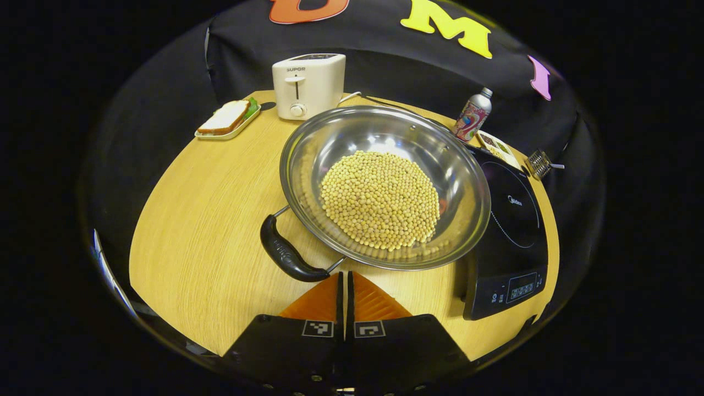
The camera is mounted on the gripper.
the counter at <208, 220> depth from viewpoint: 7.4 inches.
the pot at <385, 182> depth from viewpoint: 9.4 inches.
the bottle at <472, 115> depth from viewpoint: 11.3 inches.
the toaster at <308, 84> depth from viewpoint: 9.5 inches.
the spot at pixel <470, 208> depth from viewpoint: 7.2 inches.
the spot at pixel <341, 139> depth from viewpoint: 9.8 inches.
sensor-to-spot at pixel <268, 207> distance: 8.5 inches.
